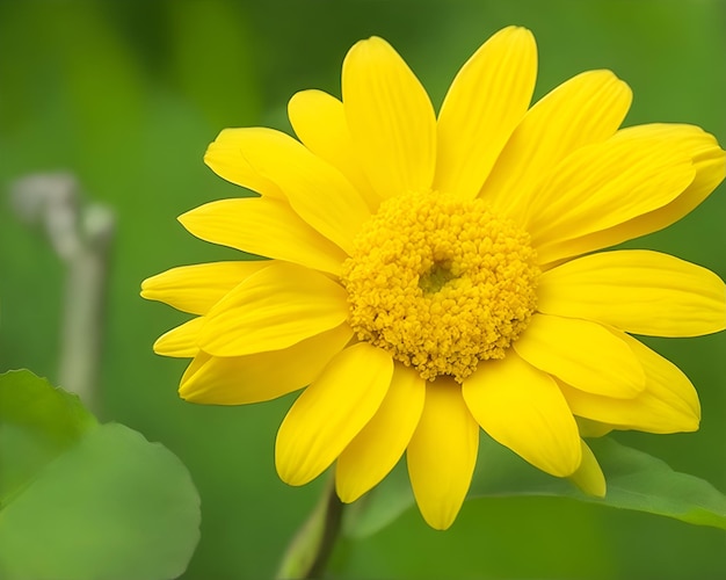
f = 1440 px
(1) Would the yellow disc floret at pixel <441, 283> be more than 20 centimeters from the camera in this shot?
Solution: No
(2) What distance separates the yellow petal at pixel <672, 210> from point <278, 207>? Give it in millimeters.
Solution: 35 millimeters
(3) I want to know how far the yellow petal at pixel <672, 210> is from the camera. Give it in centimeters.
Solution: 12.7 centimeters
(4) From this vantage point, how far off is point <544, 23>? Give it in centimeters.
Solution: 18.8 centimeters
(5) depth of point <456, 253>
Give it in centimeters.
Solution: 12.8 centimeters
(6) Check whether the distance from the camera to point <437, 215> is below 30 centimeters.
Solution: Yes
